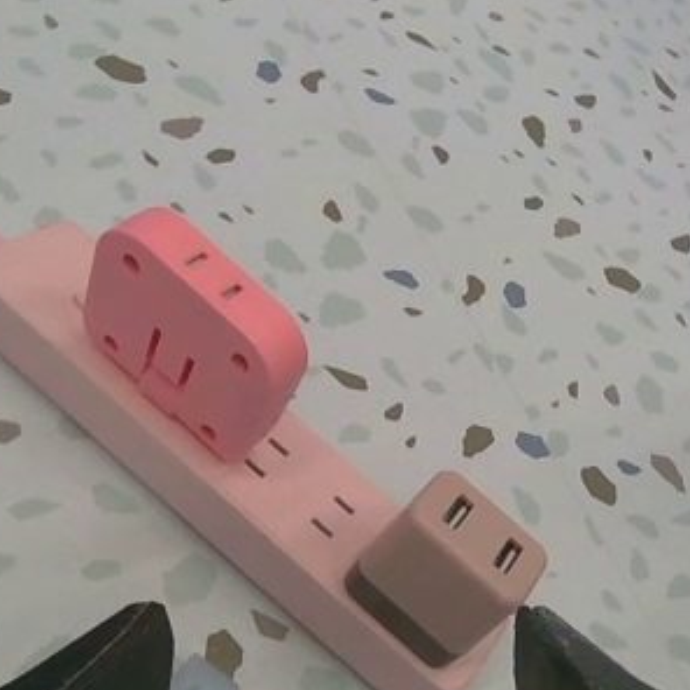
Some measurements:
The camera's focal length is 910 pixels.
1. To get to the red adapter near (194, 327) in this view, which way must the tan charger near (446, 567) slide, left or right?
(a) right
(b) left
(b) left
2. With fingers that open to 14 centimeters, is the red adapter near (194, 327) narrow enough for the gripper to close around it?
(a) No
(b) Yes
(b) Yes
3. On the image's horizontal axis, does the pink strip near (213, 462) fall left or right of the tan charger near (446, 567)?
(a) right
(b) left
(b) left
